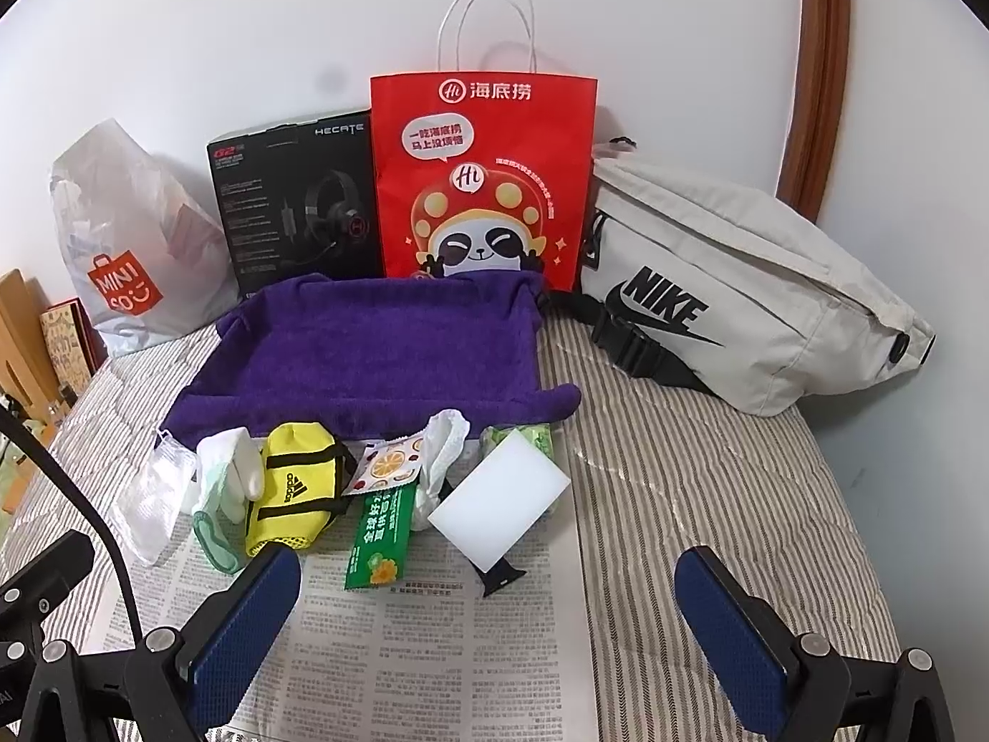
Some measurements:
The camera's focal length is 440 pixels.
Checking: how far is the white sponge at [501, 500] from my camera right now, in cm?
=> 27 cm
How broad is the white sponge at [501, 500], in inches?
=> 2 in
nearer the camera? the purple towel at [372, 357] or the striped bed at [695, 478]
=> the striped bed
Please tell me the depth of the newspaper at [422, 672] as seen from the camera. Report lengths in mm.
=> 231 mm
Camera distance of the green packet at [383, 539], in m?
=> 0.28 m
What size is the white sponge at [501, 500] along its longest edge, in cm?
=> 8 cm
